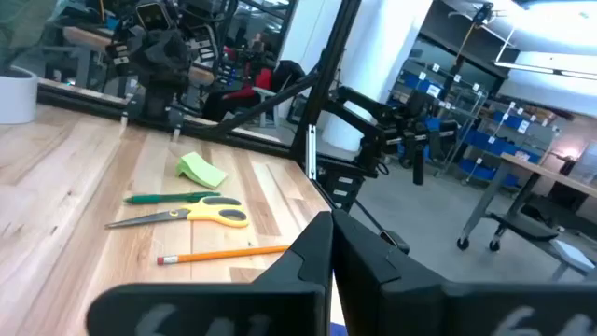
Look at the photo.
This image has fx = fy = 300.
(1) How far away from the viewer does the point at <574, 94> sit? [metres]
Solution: Roughly 4.675 m.
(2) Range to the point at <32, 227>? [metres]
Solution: Roughly 0.308 m.
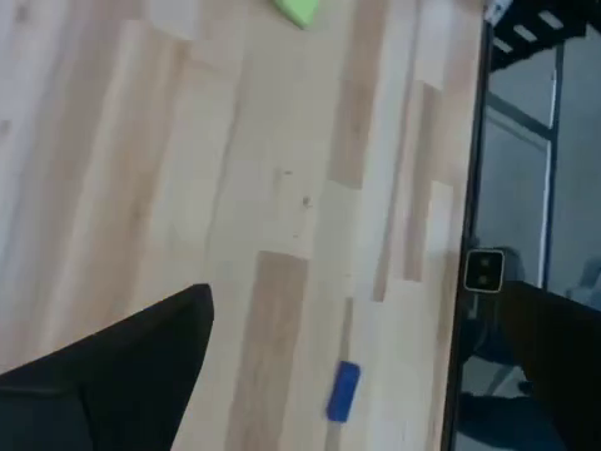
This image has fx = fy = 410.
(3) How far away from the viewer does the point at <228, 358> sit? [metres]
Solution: Roughly 0.314 m.
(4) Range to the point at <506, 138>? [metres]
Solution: Roughly 1.839 m.
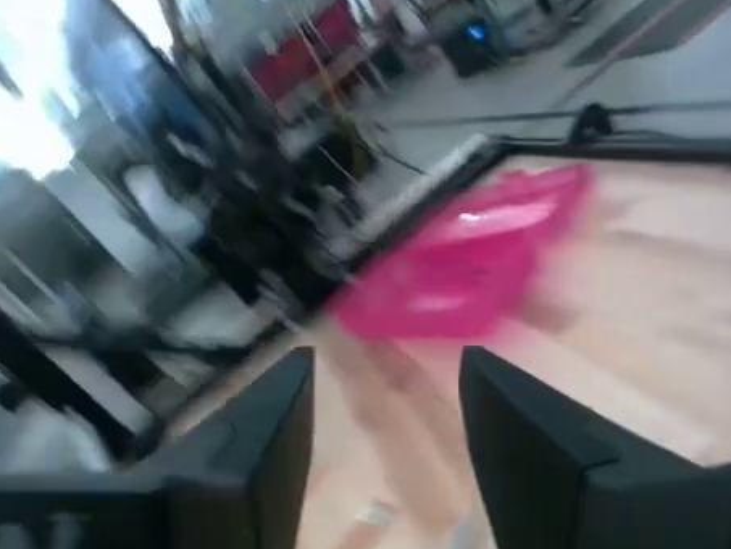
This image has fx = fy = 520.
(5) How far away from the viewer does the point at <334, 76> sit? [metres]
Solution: Roughly 5.359 m.
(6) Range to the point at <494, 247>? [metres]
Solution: Roughly 0.581 m.
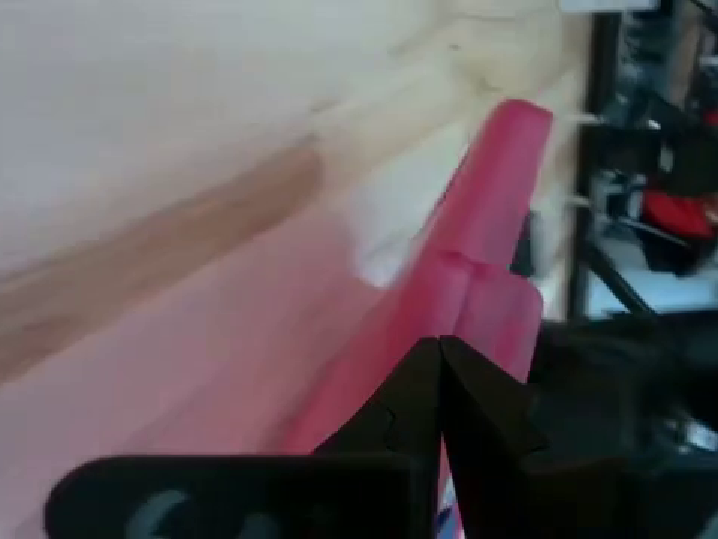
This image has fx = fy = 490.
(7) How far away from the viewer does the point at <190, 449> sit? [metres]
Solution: Roughly 0.198 m.
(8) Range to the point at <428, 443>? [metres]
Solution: Roughly 0.063 m.
